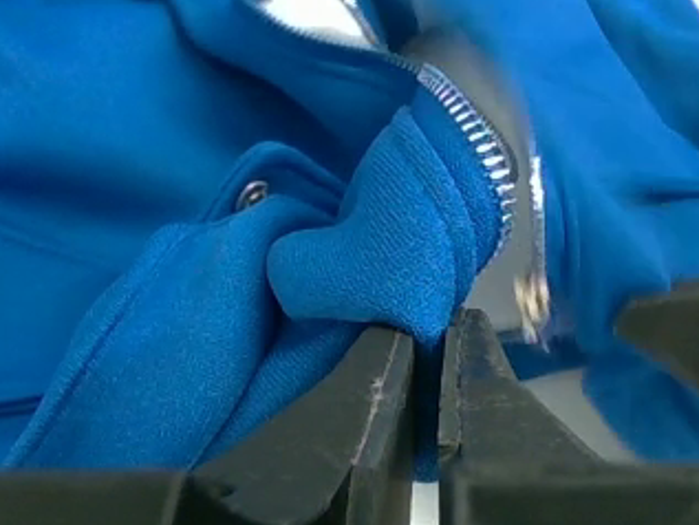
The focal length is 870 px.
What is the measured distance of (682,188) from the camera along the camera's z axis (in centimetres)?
34.6

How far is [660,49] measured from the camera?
1.465ft

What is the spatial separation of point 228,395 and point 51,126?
19.3cm

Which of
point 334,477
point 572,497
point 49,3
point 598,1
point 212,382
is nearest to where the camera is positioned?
point 572,497

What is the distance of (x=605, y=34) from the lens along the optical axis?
0.460 metres

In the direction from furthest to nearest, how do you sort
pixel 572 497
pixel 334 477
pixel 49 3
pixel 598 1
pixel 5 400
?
pixel 598 1, pixel 49 3, pixel 5 400, pixel 334 477, pixel 572 497

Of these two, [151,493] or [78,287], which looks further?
[78,287]

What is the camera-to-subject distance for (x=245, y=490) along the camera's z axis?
0.077 meters

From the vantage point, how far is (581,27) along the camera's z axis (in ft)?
1.403

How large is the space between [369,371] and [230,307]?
0.037m

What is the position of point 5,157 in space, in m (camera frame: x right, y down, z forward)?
(-0.110, -0.034, 0.293)

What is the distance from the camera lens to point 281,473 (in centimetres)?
8.2

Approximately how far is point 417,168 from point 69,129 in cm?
19.6

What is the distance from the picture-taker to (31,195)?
30.1 cm

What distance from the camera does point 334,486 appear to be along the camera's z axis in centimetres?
7.7

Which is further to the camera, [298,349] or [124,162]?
[124,162]

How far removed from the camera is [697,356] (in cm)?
23.3

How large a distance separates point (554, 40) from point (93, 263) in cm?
24.7

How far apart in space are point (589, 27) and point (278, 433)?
387mm

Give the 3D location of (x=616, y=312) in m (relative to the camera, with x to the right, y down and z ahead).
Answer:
(0.084, 0.016, 0.264)

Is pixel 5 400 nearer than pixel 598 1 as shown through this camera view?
Yes

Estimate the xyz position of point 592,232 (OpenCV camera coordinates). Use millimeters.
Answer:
(82, -10, 283)

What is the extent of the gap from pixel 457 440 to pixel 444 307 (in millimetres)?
49
